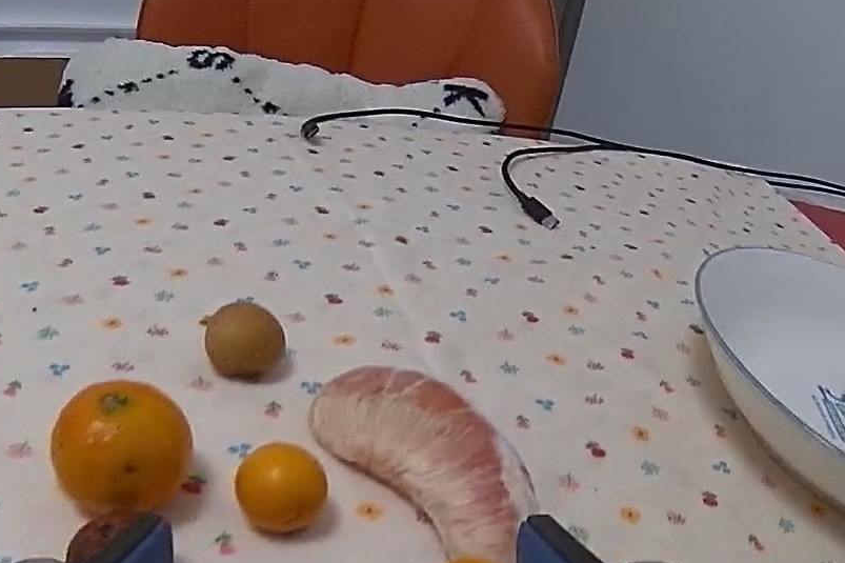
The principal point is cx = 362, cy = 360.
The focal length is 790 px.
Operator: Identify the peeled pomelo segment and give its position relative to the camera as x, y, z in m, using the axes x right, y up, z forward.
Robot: (0.024, -0.035, 0.231)
